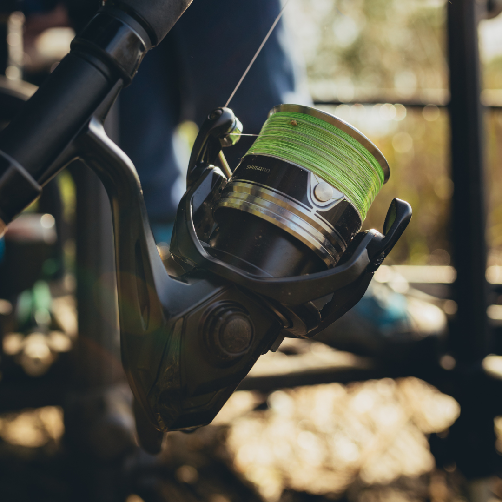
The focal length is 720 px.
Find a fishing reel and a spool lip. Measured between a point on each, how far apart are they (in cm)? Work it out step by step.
Fishing reel: at (227, 268), depth ≈ 26.4 cm
Spool lip: at (340, 126), depth ≈ 27.4 cm
Difference across the image ≈ 6.8 cm
Depth difference = 27.4 − 26.4 = 1.0 cm
Total distance = √(difference across the image² + depth difference²) = √(6.8² + 1.0²) = 6.9 cm
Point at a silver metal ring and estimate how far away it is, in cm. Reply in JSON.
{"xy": [286, 217], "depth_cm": 27.0}
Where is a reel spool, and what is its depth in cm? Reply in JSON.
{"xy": [296, 194], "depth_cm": 27.1}
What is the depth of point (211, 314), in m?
0.27
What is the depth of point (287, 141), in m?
0.28
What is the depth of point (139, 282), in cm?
26.9
